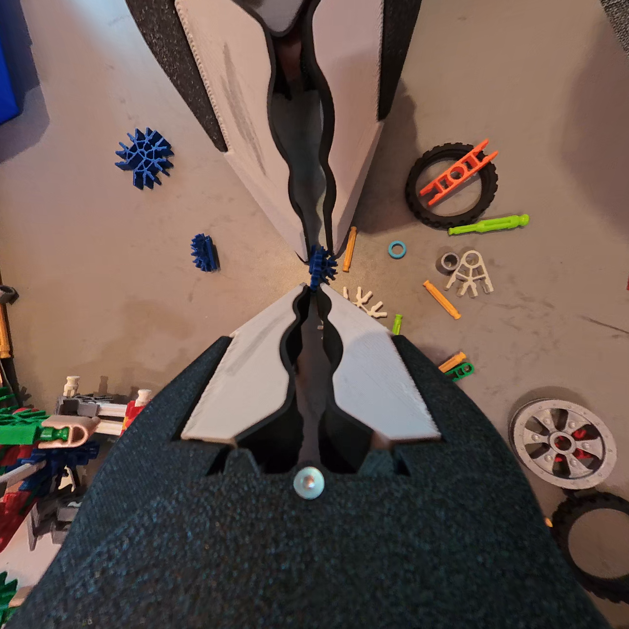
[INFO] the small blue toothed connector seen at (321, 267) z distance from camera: 14.8cm
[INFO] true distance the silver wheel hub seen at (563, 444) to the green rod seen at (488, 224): 11.3cm
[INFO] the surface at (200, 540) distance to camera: 4.4cm
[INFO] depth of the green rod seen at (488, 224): 13.7cm
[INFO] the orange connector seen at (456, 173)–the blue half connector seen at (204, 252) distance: 14.9cm
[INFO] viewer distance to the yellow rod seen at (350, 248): 14.9cm
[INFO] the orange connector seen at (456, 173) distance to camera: 14.5cm
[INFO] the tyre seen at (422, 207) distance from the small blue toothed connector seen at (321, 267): 6.2cm
